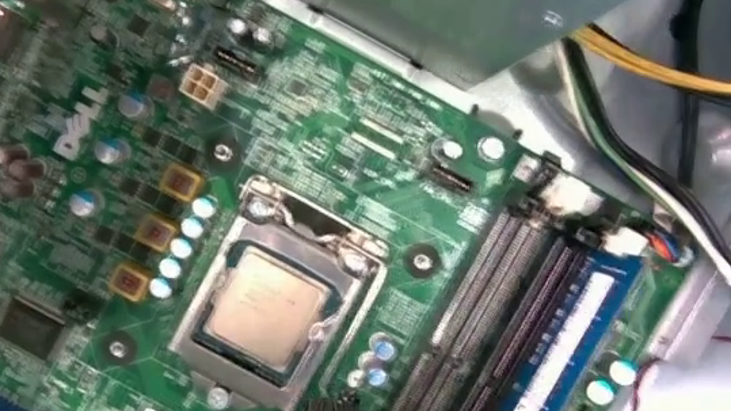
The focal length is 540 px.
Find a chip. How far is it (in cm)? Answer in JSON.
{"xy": [26, 327], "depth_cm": 17.8}
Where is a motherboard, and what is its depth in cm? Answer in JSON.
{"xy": [225, 225], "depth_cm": 17.7}
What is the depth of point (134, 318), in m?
0.180
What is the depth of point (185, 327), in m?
0.176
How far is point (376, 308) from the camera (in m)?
0.180
